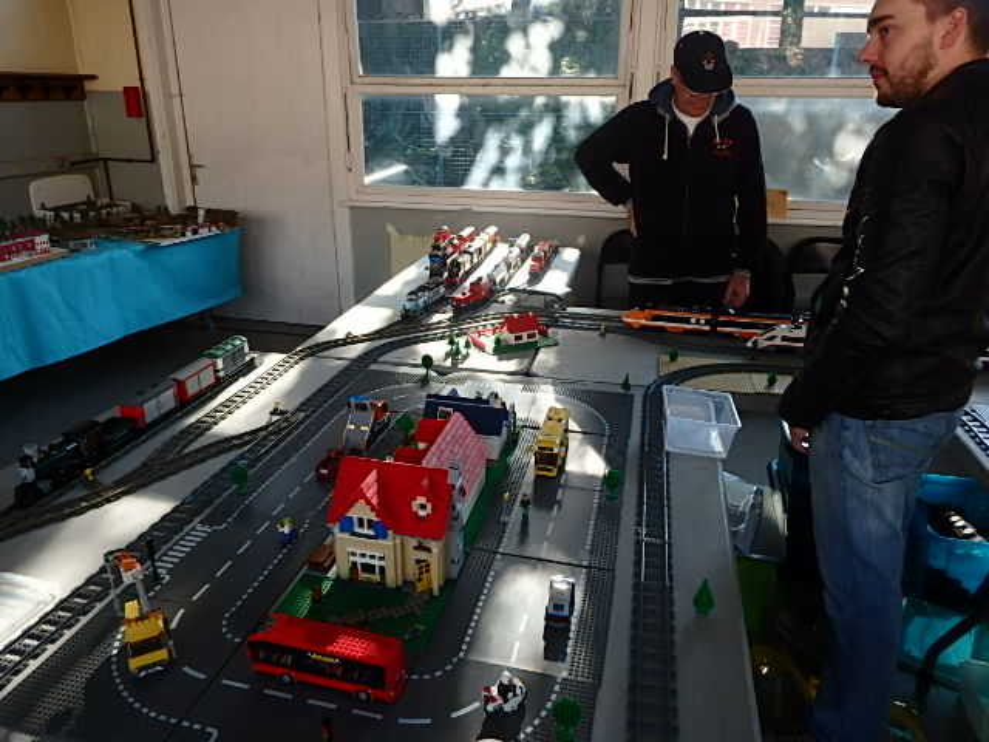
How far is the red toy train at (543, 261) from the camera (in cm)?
328.0
